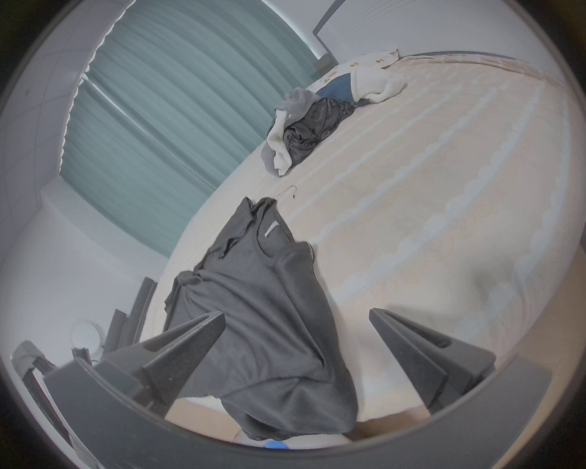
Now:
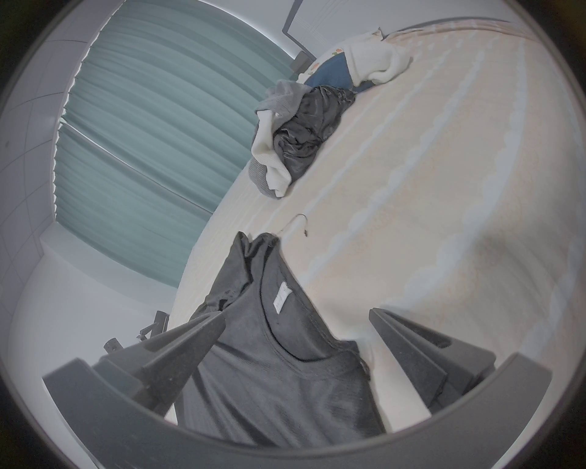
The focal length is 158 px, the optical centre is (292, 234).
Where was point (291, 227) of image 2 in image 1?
[286, 193]
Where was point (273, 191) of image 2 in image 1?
[277, 170]
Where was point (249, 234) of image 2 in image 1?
[253, 199]
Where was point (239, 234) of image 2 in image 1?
[246, 198]
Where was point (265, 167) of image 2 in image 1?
[274, 151]
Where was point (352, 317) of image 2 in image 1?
[310, 234]
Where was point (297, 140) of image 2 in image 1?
[301, 136]
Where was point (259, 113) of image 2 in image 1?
[277, 111]
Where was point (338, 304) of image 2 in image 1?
[304, 229]
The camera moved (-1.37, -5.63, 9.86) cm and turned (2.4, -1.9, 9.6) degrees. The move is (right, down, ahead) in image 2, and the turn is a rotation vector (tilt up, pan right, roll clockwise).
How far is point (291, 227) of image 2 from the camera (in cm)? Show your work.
In image 1: (286, 193)
Lens distortion: small
Corrected for the turn = (286, 193) rotated by (-2.4, 1.9, -9.6) degrees = (285, 201)
Shift in y = 201 − 227 = -26 px
Pixels from centre = 201 − 234 = -33 px
Depth = (focal length × move down − pixels from centre × move ahead) / shift = (158 × (-5.63) − (-33) × 9.86) / (-26) = (-889.54 − (-325.38)) / (-26) = -564.16 / (-26) = 21.7 cm
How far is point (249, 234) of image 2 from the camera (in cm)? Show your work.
In image 1: (253, 199)
Lens distortion: small
Corrected for the turn = (253, 199) rotated by (-2.4, 1.9, -9.6) degrees = (254, 213)
Shift in y = 213 − 234 = -21 px
Pixels from centre = 213 − 234 = -21 px
Depth = (focal length × move down − pixels from centre × move ahead) / shift = (158 × (-5.63) − (-21) × 9.86) / (-21) = (-889.54 − (-207.06)) / (-21) = -682.48 / (-21) = 32.5 cm
